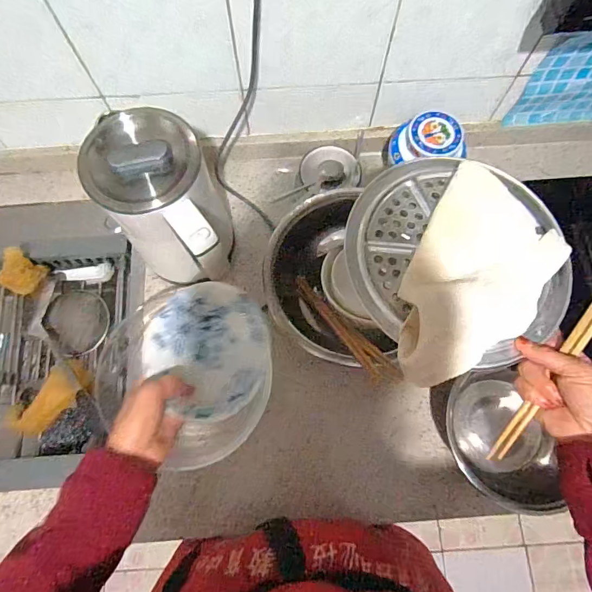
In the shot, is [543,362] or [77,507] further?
[543,362]

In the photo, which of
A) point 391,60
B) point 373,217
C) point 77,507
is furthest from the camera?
point 391,60

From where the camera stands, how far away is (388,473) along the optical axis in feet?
1.970

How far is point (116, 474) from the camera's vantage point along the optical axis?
1.226 ft

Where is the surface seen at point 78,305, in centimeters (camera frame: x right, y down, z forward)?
(-39.7, 1.7, 76.8)

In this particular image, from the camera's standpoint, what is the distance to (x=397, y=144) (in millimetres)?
644

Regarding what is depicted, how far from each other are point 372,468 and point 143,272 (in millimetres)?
461

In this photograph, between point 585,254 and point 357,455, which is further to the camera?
point 585,254

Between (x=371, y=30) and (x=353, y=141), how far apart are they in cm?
19.2

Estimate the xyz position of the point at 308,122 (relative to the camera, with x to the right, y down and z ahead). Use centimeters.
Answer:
(2.1, -28.8, 69.7)

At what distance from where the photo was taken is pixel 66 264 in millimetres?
758

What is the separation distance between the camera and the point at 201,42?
21.32 inches

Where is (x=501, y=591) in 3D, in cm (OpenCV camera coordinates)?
(65.1, 93.4, 133.2)

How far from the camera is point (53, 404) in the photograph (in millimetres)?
674

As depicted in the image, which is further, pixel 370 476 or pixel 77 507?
pixel 370 476

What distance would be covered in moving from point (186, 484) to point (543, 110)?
807mm

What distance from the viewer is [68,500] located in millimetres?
350

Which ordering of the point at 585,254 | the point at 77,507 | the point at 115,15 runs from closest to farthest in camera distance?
the point at 77,507, the point at 115,15, the point at 585,254

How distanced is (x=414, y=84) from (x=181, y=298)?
47.8cm

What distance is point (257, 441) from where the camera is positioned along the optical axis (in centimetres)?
62.1

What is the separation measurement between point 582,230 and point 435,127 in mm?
310

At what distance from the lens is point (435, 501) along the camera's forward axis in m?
0.577

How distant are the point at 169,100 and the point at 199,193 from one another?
0.212 metres
